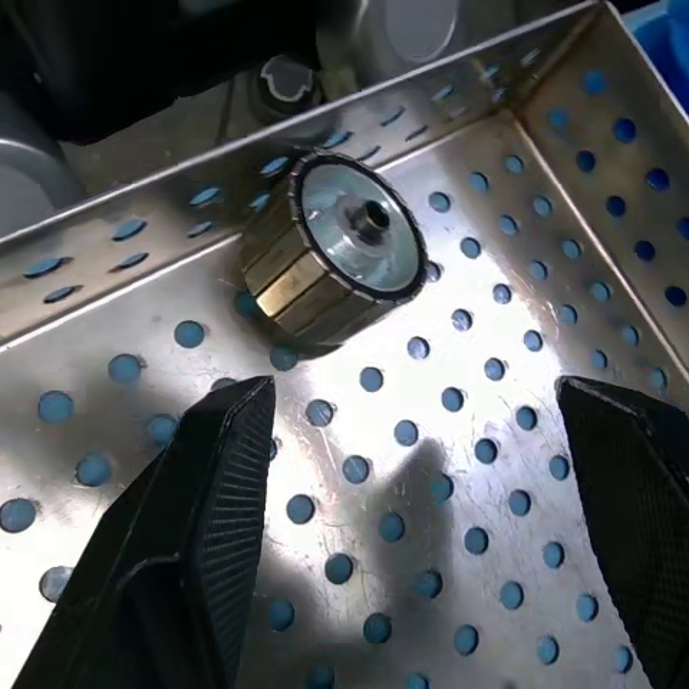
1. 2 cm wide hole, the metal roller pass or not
Nope
